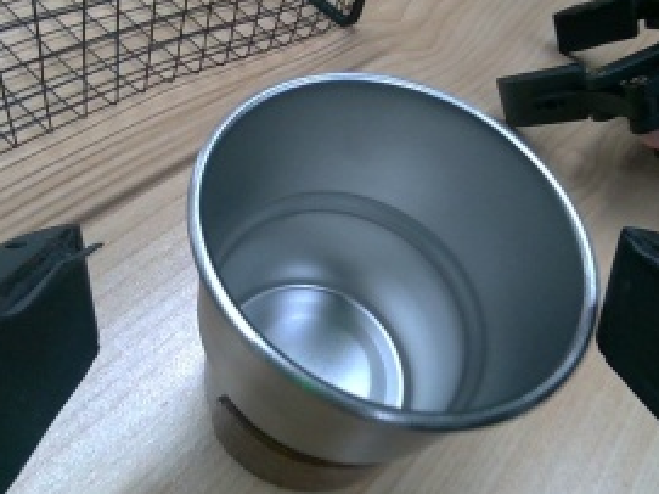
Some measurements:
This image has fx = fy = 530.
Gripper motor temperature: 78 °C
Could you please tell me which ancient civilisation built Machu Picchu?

Machu Picchu was built by the Inca civilisation.

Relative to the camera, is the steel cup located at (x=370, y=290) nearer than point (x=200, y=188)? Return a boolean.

False

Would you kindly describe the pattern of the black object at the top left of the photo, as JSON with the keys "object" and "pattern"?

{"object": "black object at the top left", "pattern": "open grid of crossing wires"}

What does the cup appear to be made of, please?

Shiny metal, probably stainless steel

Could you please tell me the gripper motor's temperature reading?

The gripper motor's temperature reads 78 °C.

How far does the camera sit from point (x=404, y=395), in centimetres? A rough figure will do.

15 centimeters

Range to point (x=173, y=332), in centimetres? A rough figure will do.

16 centimeters

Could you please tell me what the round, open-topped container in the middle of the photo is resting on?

It is resting on a flat surface with a wood-grain look.

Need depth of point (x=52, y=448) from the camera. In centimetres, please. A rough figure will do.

14 centimeters

